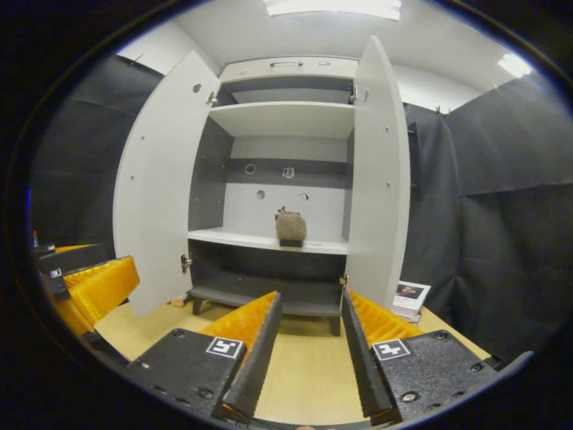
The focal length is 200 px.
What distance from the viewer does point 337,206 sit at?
0.704 meters

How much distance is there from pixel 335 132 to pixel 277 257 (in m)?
0.575

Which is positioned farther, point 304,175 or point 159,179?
point 304,175

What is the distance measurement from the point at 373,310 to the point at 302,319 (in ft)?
1.777

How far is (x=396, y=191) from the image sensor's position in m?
0.206

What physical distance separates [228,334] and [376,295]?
0.220 m

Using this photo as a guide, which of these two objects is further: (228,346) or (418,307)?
(418,307)

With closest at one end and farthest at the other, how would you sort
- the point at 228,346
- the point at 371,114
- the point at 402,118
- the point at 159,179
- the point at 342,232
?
the point at 228,346 < the point at 402,118 < the point at 371,114 < the point at 159,179 < the point at 342,232

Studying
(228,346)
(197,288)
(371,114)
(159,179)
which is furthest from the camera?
(197,288)

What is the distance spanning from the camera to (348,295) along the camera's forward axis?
13.4 cm

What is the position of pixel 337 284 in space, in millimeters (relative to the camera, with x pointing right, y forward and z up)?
(168, 593, -269)

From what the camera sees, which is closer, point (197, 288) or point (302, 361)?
point (302, 361)

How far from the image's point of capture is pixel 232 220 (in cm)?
77.4

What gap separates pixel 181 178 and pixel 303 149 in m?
0.482

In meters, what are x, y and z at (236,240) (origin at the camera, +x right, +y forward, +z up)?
(-0.129, 0.469, -0.073)

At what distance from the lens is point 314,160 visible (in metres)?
0.720

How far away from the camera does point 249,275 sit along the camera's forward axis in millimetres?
665

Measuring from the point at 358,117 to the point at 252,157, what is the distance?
1.585ft

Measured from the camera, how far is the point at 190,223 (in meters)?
0.534

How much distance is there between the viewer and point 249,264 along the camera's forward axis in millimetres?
718

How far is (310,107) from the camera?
48.0cm

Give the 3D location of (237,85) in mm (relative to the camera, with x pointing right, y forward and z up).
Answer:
(-203, 537, 545)

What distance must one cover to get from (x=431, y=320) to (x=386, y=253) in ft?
1.820
